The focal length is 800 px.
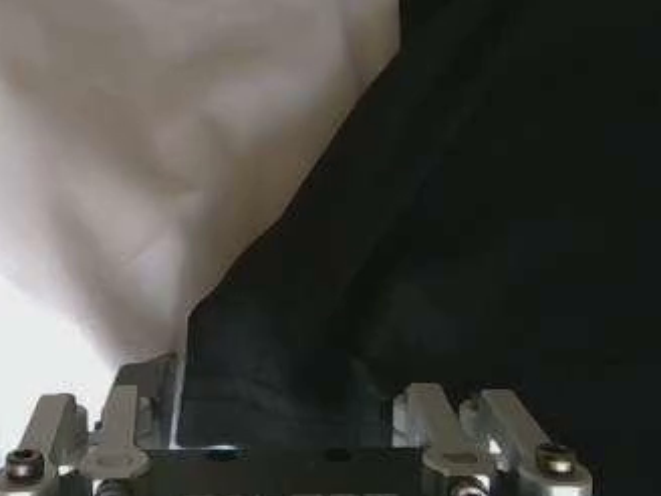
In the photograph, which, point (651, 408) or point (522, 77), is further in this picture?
point (522, 77)

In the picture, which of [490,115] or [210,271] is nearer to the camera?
[210,271]

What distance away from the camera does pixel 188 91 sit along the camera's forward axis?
0.878 feet

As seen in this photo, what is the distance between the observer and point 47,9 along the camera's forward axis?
0.839ft

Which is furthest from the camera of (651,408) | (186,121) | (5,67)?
(651,408)

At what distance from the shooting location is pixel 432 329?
275mm

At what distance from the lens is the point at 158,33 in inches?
10.93

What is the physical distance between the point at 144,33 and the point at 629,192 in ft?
0.713

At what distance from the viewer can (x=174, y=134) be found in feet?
0.835

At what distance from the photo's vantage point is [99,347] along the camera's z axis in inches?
8.40

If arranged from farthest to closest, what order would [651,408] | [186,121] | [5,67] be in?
[651,408] → [186,121] → [5,67]

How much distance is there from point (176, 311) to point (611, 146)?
0.230 m

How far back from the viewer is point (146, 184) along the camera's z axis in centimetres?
23.9

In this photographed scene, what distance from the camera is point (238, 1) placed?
1.002 ft

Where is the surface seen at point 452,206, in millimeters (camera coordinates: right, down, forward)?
(45, -16, 306)

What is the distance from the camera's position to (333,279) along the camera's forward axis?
0.252m

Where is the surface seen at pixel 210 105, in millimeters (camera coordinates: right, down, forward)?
(-41, -49, 268)

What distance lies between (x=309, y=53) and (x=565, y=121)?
12.8 cm

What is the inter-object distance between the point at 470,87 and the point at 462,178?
0.153 feet

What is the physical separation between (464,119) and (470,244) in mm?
60

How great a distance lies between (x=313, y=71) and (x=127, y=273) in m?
0.119

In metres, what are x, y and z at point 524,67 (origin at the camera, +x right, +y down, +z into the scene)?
(0.087, -0.082, 0.371)
